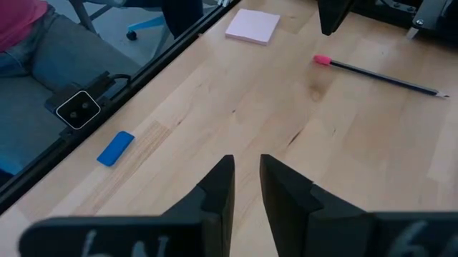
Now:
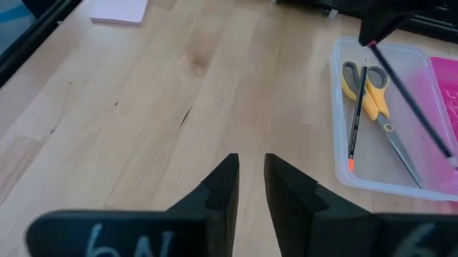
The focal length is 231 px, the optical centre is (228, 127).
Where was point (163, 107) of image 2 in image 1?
[274, 124]
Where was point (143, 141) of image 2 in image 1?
[251, 151]
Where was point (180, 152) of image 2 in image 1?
hidden
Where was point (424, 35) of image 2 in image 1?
out of view
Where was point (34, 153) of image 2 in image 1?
[163, 137]
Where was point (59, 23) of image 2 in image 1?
[200, 35]
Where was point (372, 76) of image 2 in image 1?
out of view
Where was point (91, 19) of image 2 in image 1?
[225, 34]
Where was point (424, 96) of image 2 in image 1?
out of view
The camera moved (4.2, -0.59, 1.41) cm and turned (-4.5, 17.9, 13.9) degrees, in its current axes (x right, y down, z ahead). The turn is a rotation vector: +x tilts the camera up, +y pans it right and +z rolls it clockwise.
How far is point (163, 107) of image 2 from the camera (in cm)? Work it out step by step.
Same point in image 1: (274, 124)
Lens distortion: small
With the camera's turn undone = (274, 124) rotated by (4.5, -17.9, -13.9) degrees = (198, 104)
Disparity in x = 198 - 163 = 35 px
Pixels from centre = 198 - 228 = -30 px
Depth = (focal length * move right - pixels from centre * move ahead) / disparity = (231 * 4.2 - (-30) * 1.41) / 35 = (970.2 - (-42.3)) / 35 = 1012.5 / 35 = 28.9 cm
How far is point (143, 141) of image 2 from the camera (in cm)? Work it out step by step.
Same point in image 1: (251, 151)
Lens distortion: small
With the camera's turn undone = (251, 151) rotated by (4.5, -17.9, -13.9) degrees = (182, 136)
Disparity in x = 182 - 143 = 39 px
Pixels from centre = 182 - 228 = -46 px
Depth = (focal length * move right - pixels from centre * move ahead) / disparity = (231 * 4.2 - (-46) * 1.41) / 39 = (970.2 - (-64.86)) / 39 = 1035.06 / 39 = 26.5 cm
